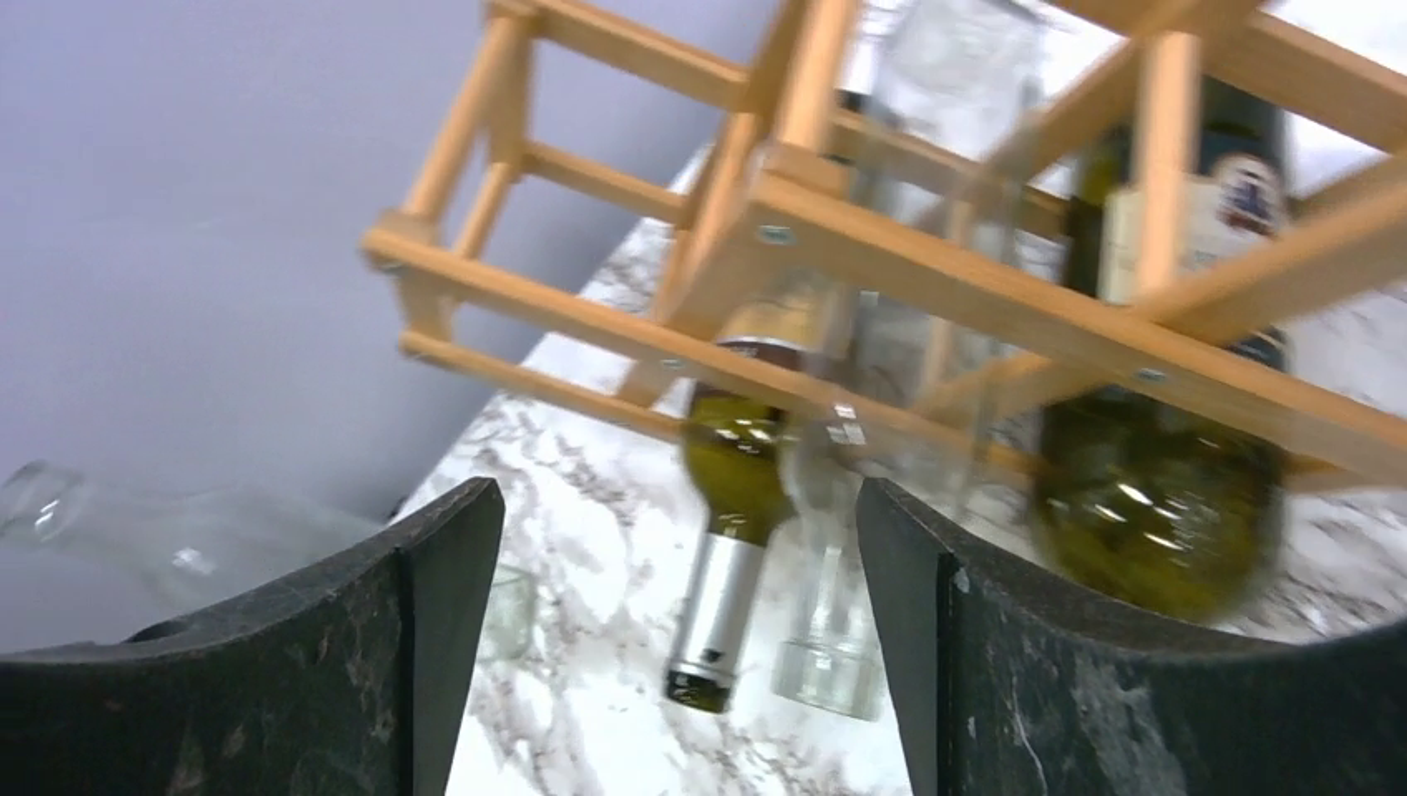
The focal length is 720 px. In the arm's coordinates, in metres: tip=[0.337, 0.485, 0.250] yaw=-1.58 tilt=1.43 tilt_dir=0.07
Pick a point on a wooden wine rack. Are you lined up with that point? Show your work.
Wooden wine rack: at (764, 223)
Going straight down, the gripper lands at: (843, 606)
Offset right in the image ~ 0.023 m (as if seen from straight overhead; perspective puts the point's pixel left of the landing spot)
Offset up in the image ~ 0.062 m
Image right, in the arm's axes = (cos(yaw), sin(yaw)) = (cos(-1.58), sin(-1.58)) = (-0.009, -1.000)
Image up, in the arm's axes = (-sin(yaw), cos(yaw)) = (1.000, -0.009)
Move = offset right * image right + offset up * image up = 0.023 * (-0.009, -1.000) + 0.062 * (1.000, -0.009) = (0.062, -0.024) m
New position = tip + move = (0.337, 0.485) + (0.062, -0.024) = (0.399, 0.461) m
Length of the move = sqrt(0.062**2 + (-0.024)**2) = 0.066 m
Lined up (within 0.02 m)? 0.066 >= 0.02, so no
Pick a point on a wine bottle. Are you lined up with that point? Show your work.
Wine bottle: at (1155, 501)
Going straight down, the gripper lands at: (843, 606)
Offset right in the image ~ 0.094 m
Offset up in the image ~ 0.026 m
Image right, in the arm's axes = (cos(yaw), sin(yaw)) = (cos(-1.58), sin(-1.58)) = (-0.009, -1.000)
Image up, in the arm's axes = (-sin(yaw), cos(yaw)) = (1.000, -0.009)
Move = offset right * image right + offset up * image up = 0.094 * (-0.009, -1.000) + 0.026 * (1.000, -0.009) = (0.025, -0.094) m
New position = tip + move = (0.337, 0.485) + (0.025, -0.094) = (0.362, 0.391) m
Length of the move = sqrt(0.025**2 + (-0.094)**2) = 0.097 m
Lined up (within 0.02 m)? 0.097 >= 0.02, so no
